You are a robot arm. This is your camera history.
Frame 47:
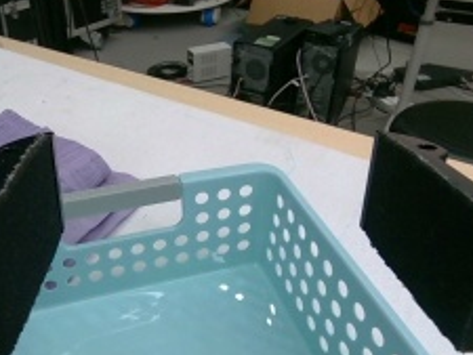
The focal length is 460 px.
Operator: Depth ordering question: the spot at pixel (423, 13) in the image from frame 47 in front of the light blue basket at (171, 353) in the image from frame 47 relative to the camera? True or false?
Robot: false
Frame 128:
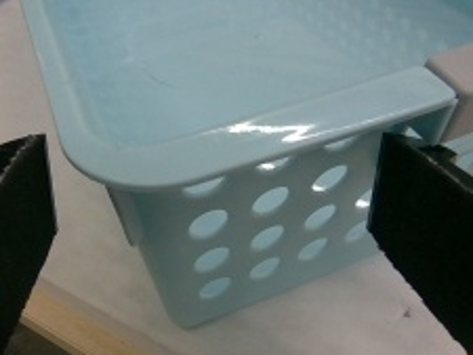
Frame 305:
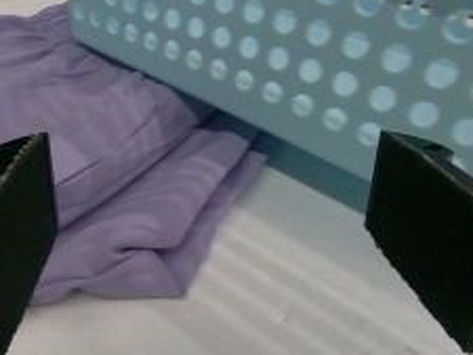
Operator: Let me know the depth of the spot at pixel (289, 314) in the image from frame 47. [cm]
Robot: roughly 30.3 centimeters
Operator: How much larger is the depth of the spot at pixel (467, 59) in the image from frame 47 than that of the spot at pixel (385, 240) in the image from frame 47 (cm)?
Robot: roughly 164.1 centimeters
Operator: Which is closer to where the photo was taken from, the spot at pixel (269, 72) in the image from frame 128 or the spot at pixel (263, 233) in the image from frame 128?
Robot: the spot at pixel (263, 233) in the image from frame 128
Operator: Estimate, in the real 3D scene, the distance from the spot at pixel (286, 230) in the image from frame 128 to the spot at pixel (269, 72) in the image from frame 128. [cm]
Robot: roughly 13.8 centimeters
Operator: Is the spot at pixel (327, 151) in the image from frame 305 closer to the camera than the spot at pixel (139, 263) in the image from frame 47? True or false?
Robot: true
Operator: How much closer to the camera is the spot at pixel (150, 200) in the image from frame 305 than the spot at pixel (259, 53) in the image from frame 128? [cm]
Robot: 5.0 centimeters
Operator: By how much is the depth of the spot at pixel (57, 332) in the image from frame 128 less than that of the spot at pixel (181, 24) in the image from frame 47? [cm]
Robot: 287.8 centimeters
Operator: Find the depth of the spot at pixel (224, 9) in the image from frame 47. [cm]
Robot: roughly 329.3 centimeters
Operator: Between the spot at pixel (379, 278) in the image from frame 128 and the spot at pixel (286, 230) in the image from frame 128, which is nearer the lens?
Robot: the spot at pixel (286, 230) in the image from frame 128
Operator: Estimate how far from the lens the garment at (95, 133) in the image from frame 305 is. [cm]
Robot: roughly 21.1 centimeters
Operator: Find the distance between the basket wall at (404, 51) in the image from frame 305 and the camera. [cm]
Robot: roughly 16.7 centimeters
